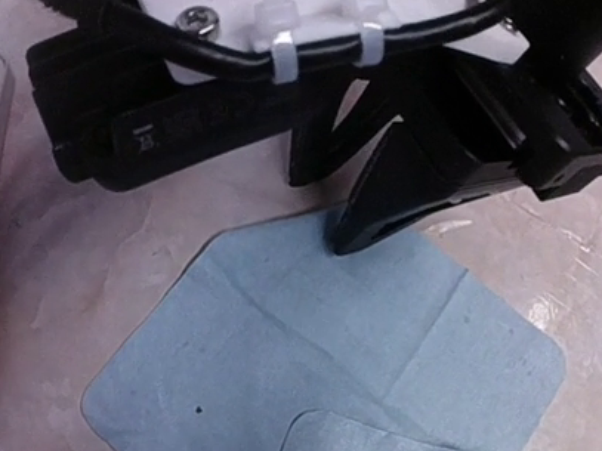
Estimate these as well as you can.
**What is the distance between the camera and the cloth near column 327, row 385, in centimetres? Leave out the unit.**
17.5

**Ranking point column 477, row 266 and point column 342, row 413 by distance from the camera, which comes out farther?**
point column 477, row 266

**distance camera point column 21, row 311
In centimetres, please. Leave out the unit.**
17.7

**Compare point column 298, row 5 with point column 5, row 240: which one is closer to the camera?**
point column 298, row 5

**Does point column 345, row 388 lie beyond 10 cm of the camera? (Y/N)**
Y

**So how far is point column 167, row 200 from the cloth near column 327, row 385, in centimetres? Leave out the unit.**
9.3

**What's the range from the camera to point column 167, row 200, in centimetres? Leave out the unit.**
20.0

